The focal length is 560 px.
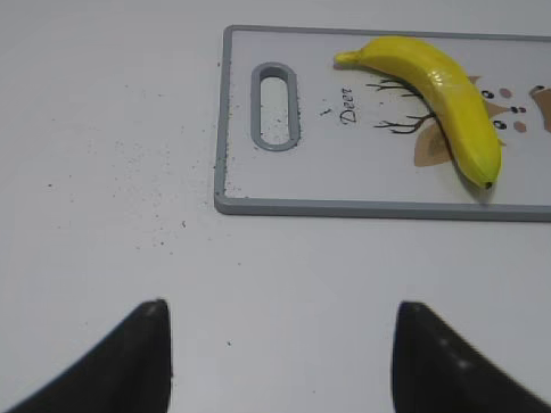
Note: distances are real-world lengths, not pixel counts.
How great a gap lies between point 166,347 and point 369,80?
0.431m

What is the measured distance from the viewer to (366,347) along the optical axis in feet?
1.162

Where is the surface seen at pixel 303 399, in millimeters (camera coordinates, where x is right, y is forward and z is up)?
(16, 333, -114)

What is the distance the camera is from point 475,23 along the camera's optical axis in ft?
1.865

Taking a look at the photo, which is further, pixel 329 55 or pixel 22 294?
pixel 329 55

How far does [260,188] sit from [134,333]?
12.87 inches

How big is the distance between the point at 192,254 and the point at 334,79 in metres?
0.218

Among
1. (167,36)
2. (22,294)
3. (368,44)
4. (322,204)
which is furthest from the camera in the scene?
(167,36)

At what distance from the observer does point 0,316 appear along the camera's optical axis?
361 millimetres

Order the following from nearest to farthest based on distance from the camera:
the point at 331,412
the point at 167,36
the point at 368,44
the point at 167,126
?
the point at 331,412
the point at 167,126
the point at 368,44
the point at 167,36

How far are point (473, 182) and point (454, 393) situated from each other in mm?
371

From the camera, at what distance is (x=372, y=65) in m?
0.505

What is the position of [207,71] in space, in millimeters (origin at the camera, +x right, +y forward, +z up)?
(-63, 515, 126)

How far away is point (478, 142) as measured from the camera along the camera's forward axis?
16.51 inches

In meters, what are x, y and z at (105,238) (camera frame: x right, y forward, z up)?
(-0.122, 0.400, -0.023)

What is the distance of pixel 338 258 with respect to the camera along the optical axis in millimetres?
394

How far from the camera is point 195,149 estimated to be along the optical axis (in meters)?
0.455

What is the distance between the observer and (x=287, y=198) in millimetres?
419

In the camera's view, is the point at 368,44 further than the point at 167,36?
No

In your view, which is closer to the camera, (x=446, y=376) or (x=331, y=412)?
(x=446, y=376)

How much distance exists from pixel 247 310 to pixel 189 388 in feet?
0.201

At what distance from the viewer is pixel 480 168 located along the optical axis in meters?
0.408

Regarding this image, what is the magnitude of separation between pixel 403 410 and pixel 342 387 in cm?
23.6
